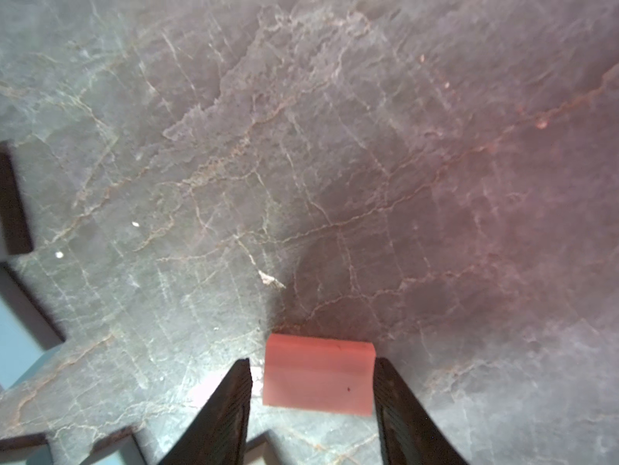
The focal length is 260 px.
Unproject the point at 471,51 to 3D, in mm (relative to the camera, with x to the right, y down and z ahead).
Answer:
(66, -69, 105)

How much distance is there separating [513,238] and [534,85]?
0.191ft

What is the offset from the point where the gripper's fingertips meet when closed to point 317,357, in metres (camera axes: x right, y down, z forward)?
(0.002, -0.003, 0.007)

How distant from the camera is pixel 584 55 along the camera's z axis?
0.103 metres

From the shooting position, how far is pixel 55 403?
0.401 ft

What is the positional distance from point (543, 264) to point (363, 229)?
0.246 feet

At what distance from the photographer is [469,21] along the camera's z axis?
10.5cm

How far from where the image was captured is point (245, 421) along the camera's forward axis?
0.299 feet

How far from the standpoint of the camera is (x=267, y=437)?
0.117 metres

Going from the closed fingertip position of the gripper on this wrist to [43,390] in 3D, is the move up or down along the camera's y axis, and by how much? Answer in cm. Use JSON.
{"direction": "down", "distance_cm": 1.9}

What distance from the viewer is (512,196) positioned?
0.107 metres

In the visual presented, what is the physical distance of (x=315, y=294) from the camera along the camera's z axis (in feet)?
0.371

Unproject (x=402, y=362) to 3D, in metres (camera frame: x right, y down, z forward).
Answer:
(0.040, 0.052, 0.112)

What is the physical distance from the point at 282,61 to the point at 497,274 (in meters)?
0.123

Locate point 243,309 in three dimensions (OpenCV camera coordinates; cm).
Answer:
(-2.9, 3.1, 11.5)

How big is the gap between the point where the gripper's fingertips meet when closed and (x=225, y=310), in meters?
0.046

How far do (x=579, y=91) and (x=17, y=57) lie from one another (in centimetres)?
24.1

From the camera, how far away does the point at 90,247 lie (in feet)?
0.387

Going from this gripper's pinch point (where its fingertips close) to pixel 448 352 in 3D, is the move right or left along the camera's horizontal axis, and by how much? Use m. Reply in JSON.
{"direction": "right", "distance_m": 0.058}

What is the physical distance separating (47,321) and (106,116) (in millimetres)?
92

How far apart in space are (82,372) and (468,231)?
0.595ft

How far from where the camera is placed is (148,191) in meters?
0.115
